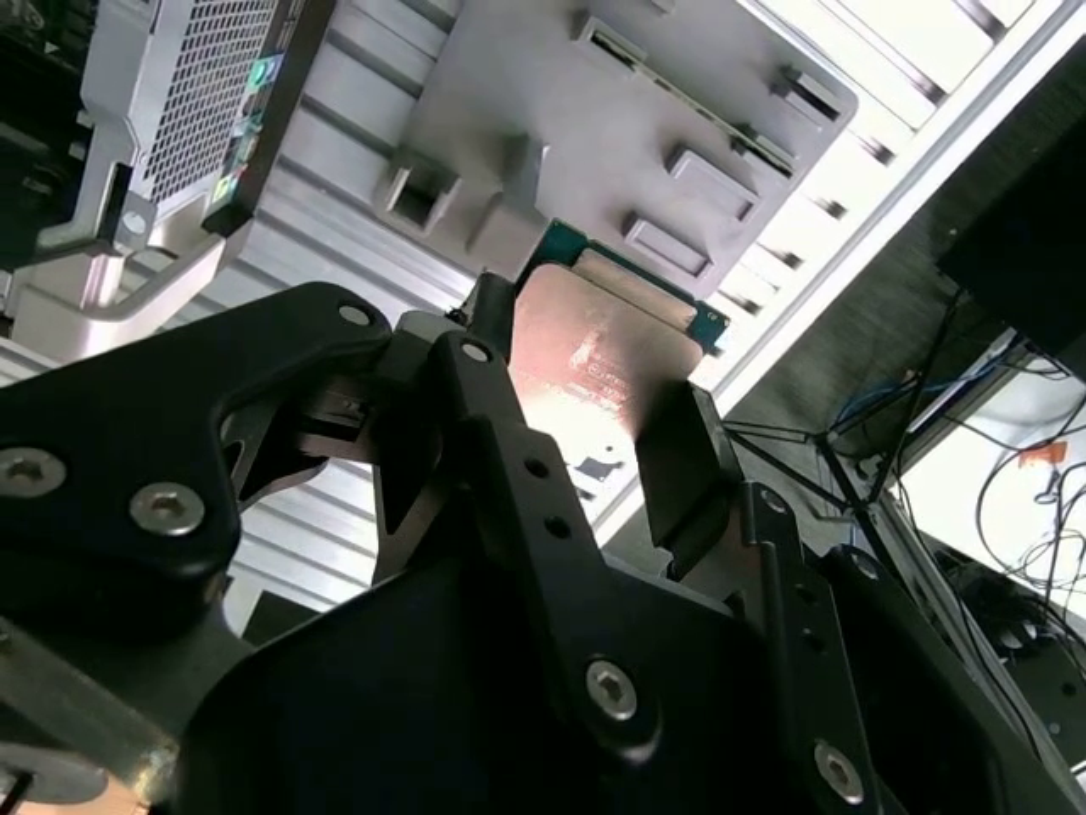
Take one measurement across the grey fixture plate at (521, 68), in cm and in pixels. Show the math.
Physical span: about 23.7 cm
Edge pixels: (414, 111), (815, 161)
Apparent span = sqrt((815 - 414)^2 + (161 - 111)^2) = 404 px
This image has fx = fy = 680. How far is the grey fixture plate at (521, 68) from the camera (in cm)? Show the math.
Depth = focal length * physical span / apparent span = 680 * 23.7 / 404 = 39.9 cm
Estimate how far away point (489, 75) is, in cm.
37.6
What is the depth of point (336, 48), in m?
0.38
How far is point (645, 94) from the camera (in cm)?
37.9
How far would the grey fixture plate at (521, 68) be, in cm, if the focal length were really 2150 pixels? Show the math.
Depth = focal length * physical span / apparent span = 2150 * 23.7 / 404 = 126.1 cm
